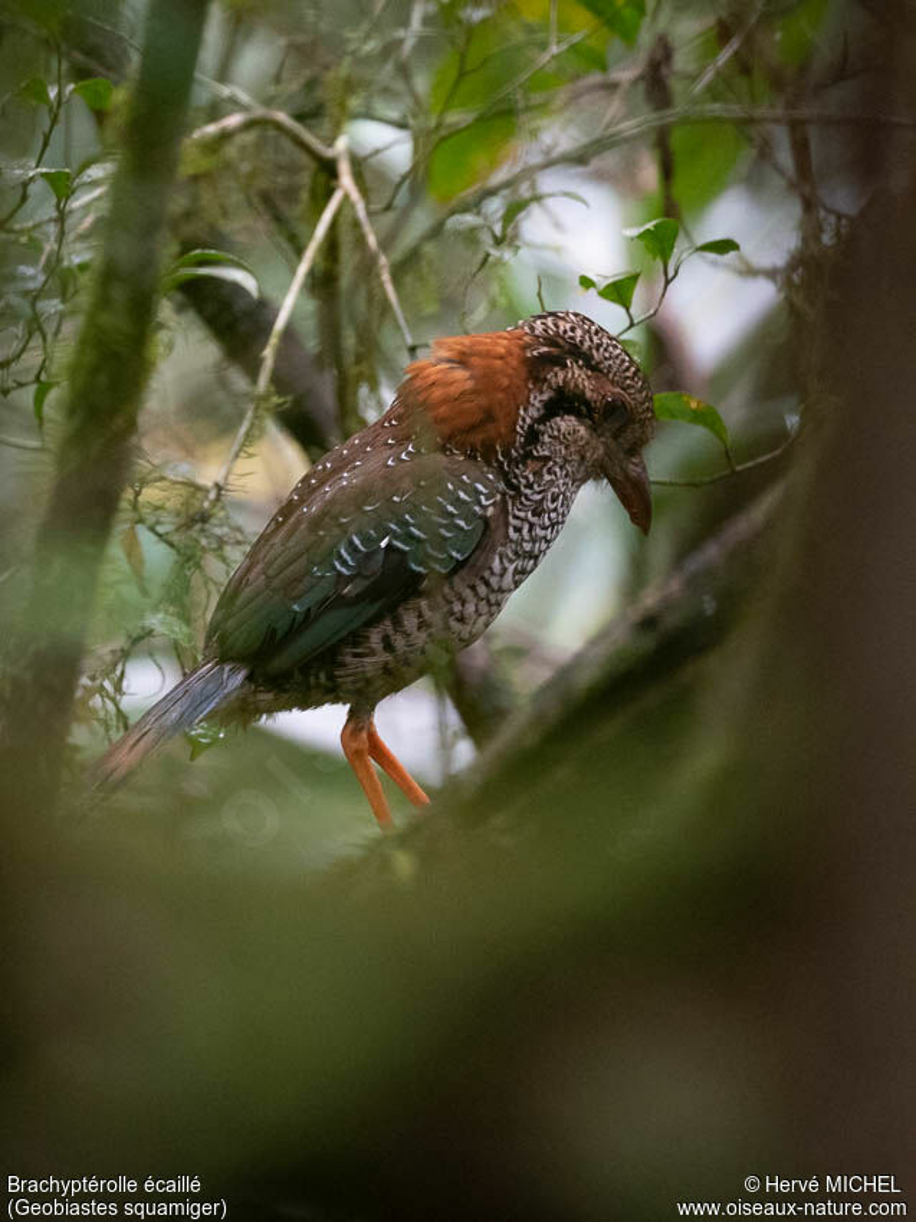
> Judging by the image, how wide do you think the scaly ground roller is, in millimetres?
It's about 84mm across.
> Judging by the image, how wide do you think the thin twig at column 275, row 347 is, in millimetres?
It's about 5mm across.
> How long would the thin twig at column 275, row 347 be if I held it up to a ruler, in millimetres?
My estimate is 136mm.
